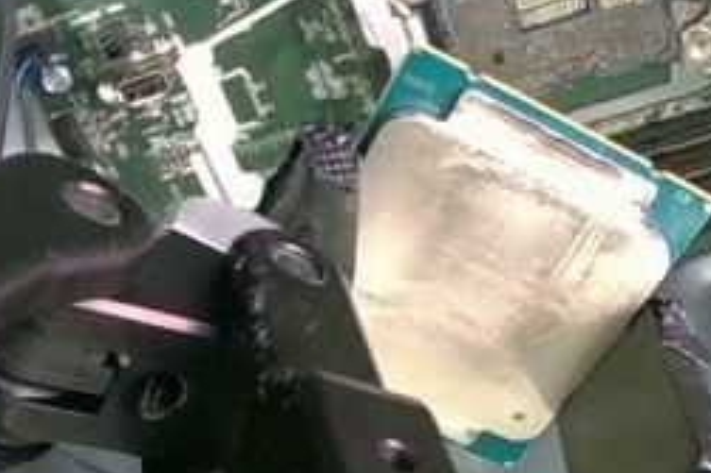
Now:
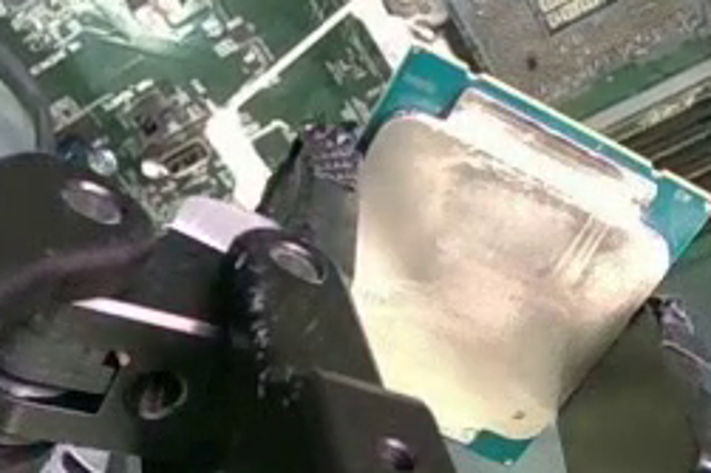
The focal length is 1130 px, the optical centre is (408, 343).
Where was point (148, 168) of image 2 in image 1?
[104, 92]
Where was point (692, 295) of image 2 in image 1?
hidden
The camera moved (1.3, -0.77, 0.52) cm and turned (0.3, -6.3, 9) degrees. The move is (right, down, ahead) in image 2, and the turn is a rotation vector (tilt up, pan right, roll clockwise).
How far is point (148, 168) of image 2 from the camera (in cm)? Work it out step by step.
Match in image 1: (104, 92)
Lens distortion: small
With the camera's turn undone = (104, 92) rotated by (-0.3, 6.3, -9) degrees = (200, 144)
Disparity in x = 200 - 148 = 52 px
Pixels from centre = 200 - 408 = -208 px
Depth = (focal length · move right - pixels from centre · move ahead) / disparity = (1130 · 1.3 - (-208) · 0.52) / 52 = (1469 - (-108.16)) / 52 = 1577.16 / 52 = 30.3 cm
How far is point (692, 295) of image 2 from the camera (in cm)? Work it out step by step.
Match in image 1: hidden, so can't triangulate
Depth ≈ 32.3 cm
